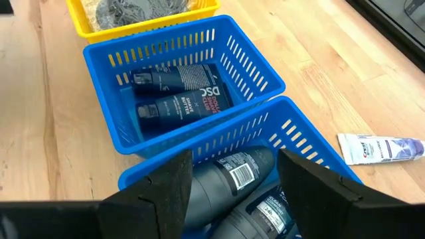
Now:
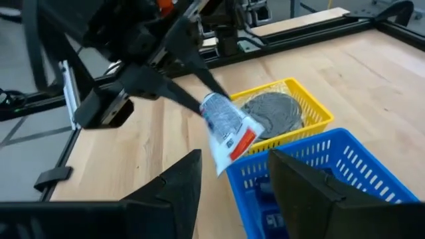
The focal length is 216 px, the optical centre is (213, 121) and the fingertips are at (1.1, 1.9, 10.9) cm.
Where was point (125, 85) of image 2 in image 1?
out of view
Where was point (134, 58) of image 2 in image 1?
out of view
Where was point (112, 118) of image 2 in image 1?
out of view
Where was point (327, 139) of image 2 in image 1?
[211, 27]
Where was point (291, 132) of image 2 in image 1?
[172, 15]
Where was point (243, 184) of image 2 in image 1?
[115, 79]
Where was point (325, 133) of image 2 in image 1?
[207, 19]
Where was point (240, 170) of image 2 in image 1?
[108, 60]
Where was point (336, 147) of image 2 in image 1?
[219, 38]
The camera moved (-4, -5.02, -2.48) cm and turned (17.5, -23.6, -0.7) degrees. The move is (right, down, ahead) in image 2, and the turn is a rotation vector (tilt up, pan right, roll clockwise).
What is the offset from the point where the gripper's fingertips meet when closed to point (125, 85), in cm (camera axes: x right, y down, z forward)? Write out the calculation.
Match in image 1: out of view, so can't triangulate
Depth by eye ~ 17.7 cm
Right of the camera = (x - centre x) * depth / focal length = (125 - 213) * 17.7 / 216 = -7.2 cm
Down from the camera = (y - centre y) * depth / focal length = (85 - 121) * 17.7 / 216 = -2.9 cm
From the fingertips = (right, down, depth) - fingertips = (-7.2, -2.9, 17.7) - (1.1, 1.9, 10.9) = (-8.3, -4.8, 6.8) cm
Between the fingers? no
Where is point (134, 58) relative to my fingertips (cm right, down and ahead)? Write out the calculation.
Match in image 1: out of view, so can't triangulate
Depth by eye ~ 17.8 cm
Right of the camera = (x - centre x) * depth / focal length = (134 - 213) * 17.8 / 216 = -6.5 cm
Down from the camera = (y - centre y) * depth / focal length = (58 - 121) * 17.8 / 216 = -5.2 cm
From the fingertips = (right, down, depth) - fingertips = (-6.5, -5.2, 17.8) - (1.1, 1.9, 10.9) = (-7.6, -7.1, 6.9) cm
Between the fingers? no
